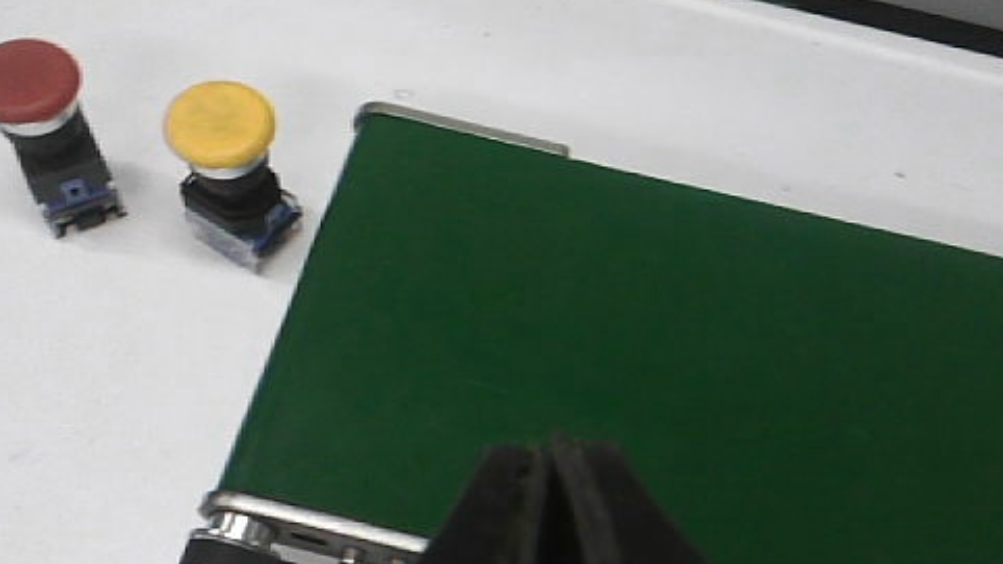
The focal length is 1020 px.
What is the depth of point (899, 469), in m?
0.325
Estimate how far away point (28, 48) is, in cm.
36.7
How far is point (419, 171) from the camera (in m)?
0.365
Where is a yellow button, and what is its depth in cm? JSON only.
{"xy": [219, 125], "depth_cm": 35.8}
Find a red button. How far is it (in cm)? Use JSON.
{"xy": [21, 82], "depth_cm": 35.9}
